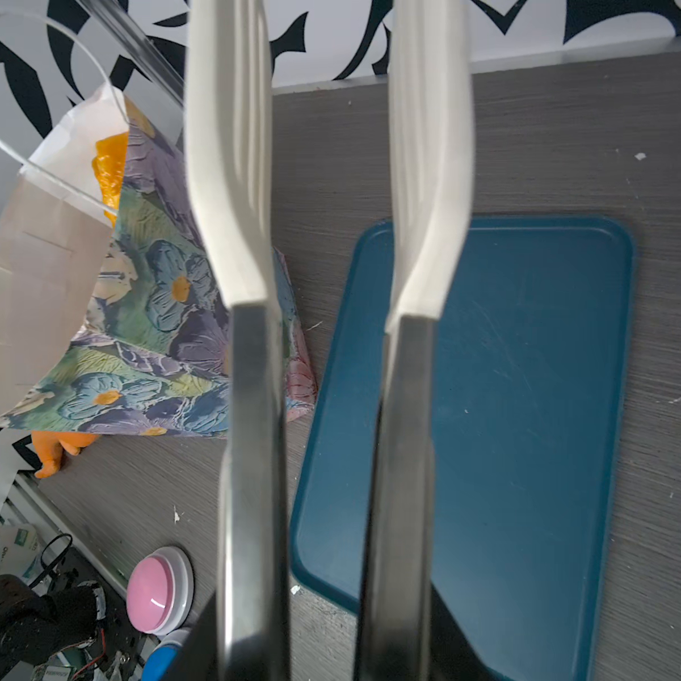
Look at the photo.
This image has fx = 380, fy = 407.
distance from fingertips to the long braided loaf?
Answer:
34.1 cm.
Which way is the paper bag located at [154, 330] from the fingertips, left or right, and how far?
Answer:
11.0 cm left.
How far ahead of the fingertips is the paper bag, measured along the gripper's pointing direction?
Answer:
16.9 cm.
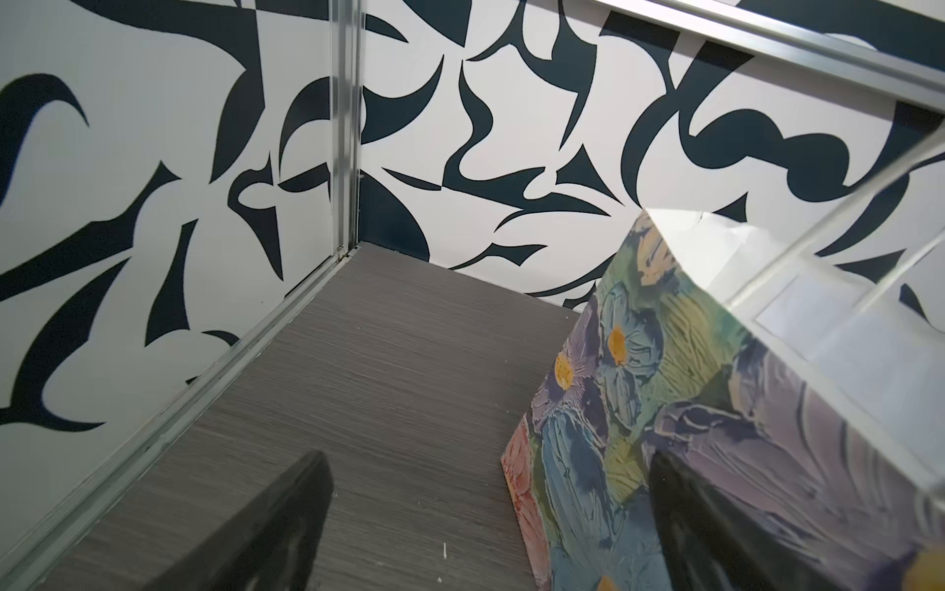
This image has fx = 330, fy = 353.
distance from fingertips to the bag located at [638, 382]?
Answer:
10.3 cm.
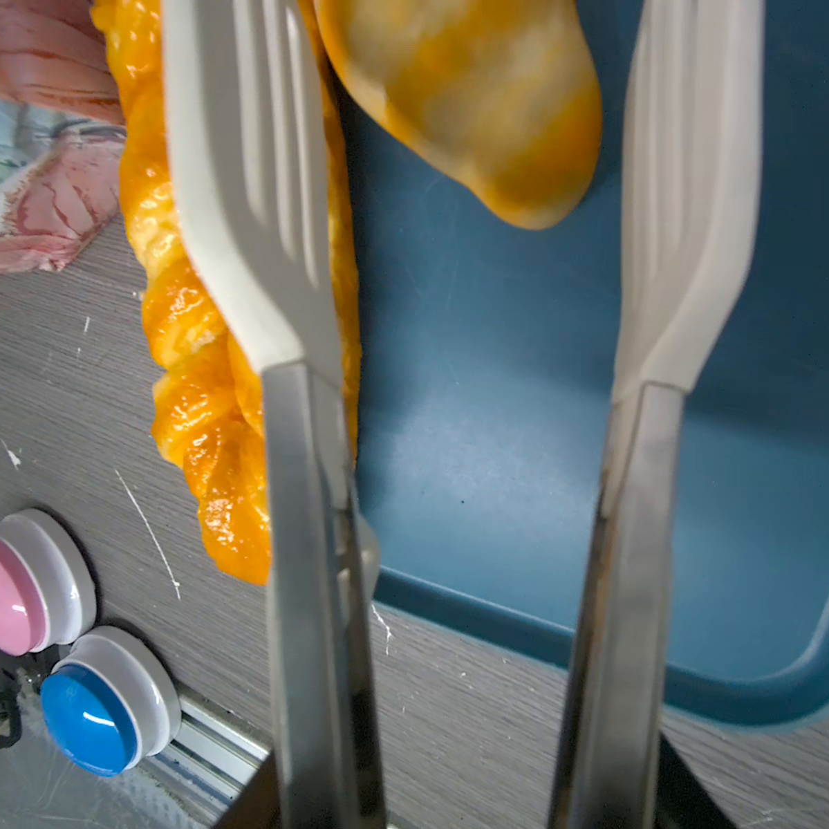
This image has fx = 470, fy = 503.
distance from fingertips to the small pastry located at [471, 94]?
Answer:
12.5 cm.
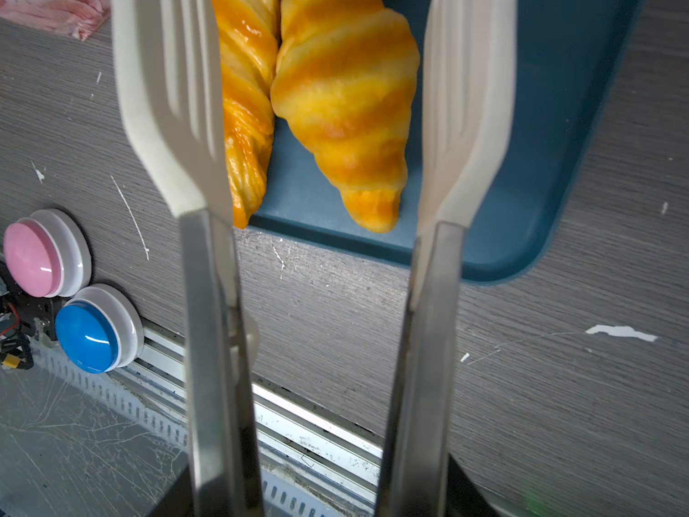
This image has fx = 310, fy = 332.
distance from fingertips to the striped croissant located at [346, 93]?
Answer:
13.3 cm.
